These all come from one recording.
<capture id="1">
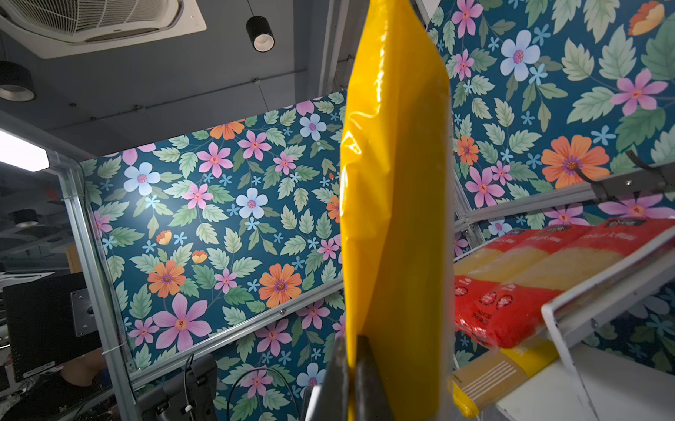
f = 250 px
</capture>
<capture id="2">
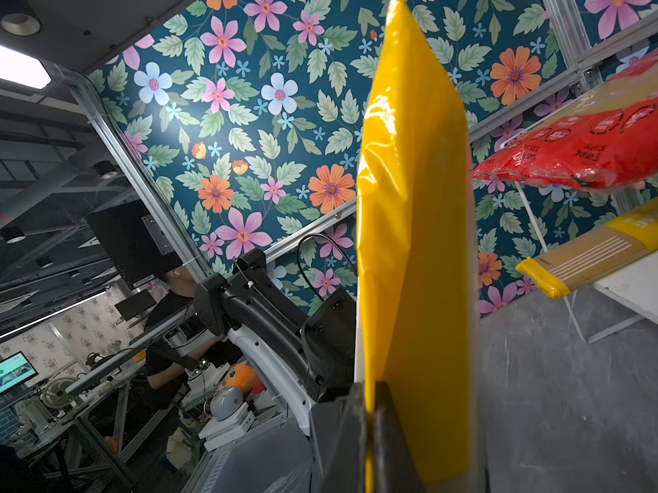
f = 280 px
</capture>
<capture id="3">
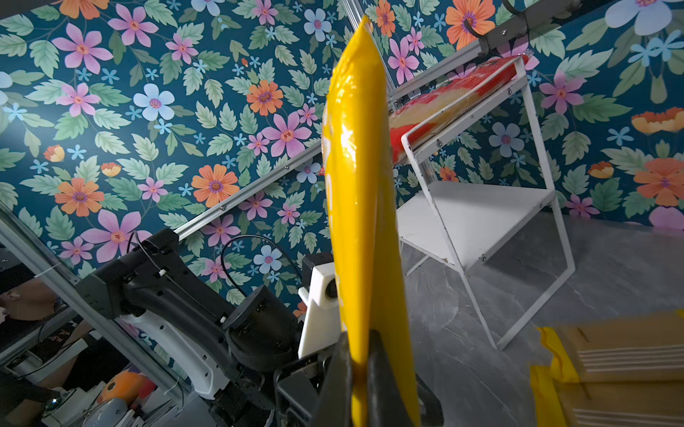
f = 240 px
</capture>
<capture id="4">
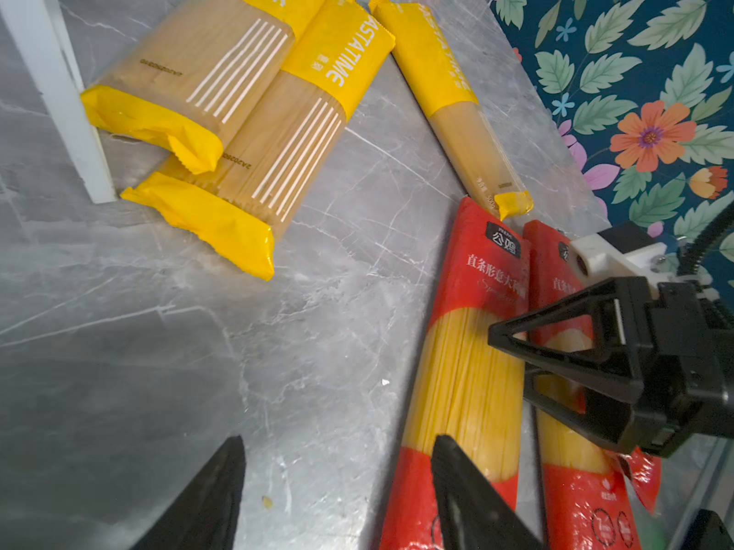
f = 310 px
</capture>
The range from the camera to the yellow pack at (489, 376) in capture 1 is forty-two centimetres.
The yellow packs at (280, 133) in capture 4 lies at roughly twenty-one centimetres from the camera.
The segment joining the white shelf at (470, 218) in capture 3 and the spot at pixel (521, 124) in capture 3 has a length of twenty-nine centimetres.
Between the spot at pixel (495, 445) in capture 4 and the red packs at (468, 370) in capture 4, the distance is five centimetres.
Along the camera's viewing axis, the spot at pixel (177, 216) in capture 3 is sixty-seven centimetres out.
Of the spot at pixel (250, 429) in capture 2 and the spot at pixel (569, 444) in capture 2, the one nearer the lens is the spot at pixel (569, 444) in capture 2.
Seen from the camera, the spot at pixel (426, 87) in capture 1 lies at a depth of seven centimetres.
